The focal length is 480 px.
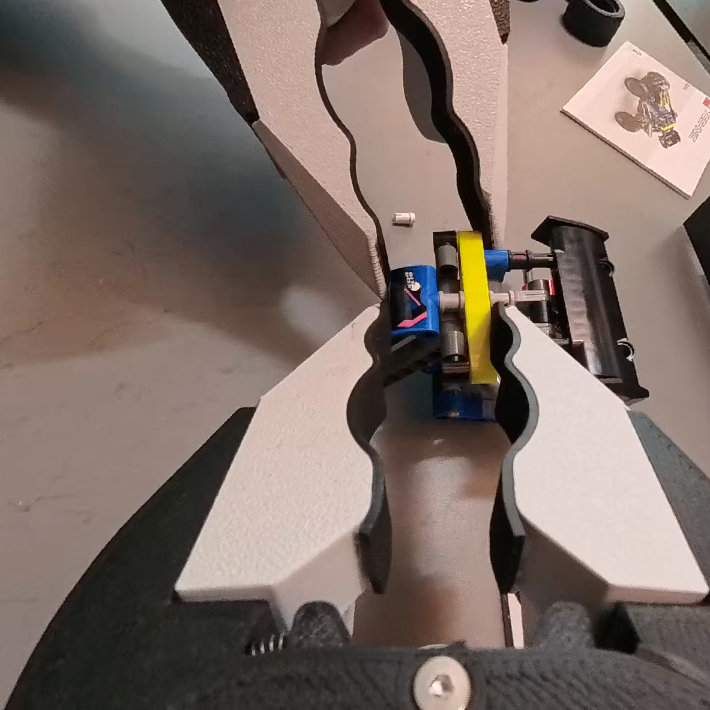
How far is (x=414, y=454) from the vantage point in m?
0.185

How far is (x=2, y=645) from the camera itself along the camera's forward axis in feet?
0.486

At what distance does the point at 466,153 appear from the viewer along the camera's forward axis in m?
0.149

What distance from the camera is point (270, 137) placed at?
141 millimetres

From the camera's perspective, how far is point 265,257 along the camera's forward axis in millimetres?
218

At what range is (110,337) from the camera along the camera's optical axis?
0.192 meters

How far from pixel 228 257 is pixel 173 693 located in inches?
7.02

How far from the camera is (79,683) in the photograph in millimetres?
60

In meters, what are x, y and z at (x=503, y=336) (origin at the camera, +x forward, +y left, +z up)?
(0.116, -0.038, 0.005)

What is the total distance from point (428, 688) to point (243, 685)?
0.019 meters

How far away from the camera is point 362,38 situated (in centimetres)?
18.2

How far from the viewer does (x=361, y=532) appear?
71 millimetres

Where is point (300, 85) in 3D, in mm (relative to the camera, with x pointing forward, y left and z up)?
(138, 13, 74)

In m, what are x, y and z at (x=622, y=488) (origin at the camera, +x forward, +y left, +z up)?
(0.070, -0.042, -0.021)
